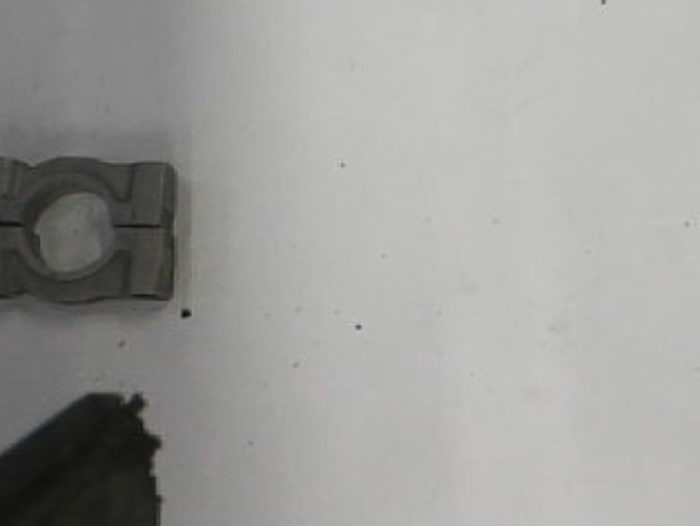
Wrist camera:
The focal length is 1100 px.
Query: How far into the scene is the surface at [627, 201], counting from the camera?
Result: 12.5 in
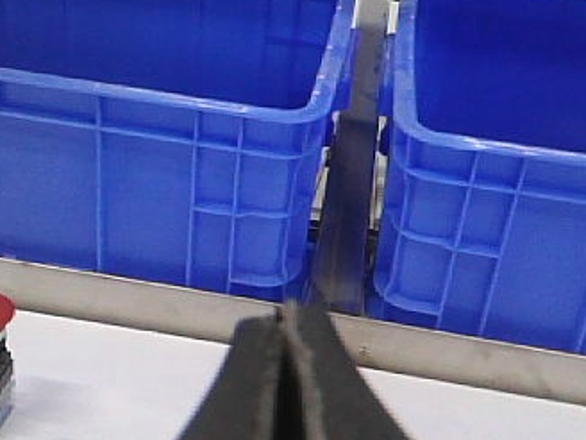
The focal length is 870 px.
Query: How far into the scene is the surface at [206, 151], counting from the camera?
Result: 21.8 in
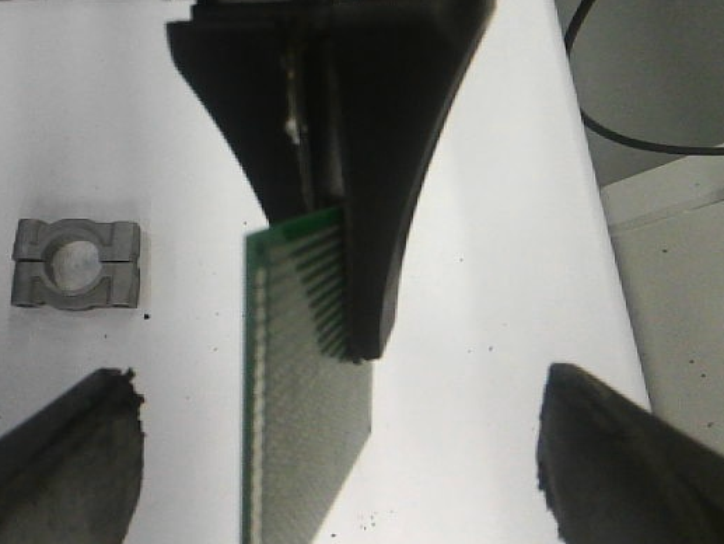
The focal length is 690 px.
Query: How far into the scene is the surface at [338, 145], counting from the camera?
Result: 5.1 in
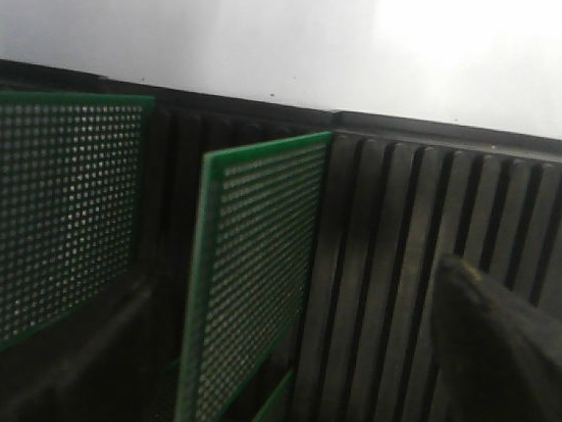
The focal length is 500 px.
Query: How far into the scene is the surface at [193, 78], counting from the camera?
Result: 7.5 in
